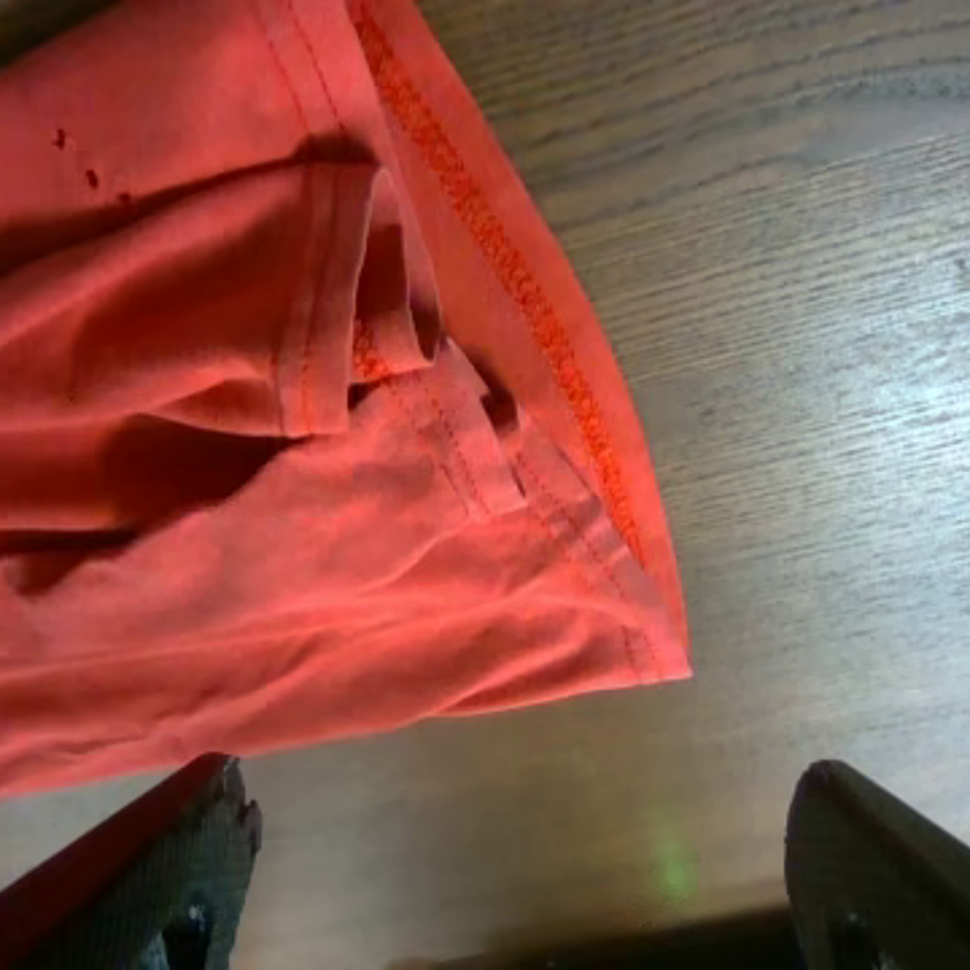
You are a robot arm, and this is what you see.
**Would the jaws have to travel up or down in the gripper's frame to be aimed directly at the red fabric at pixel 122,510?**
Go down.

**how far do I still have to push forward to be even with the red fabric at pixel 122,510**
Estimated 11.3 centimetres.

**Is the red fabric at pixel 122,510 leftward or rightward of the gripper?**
I'd say left.

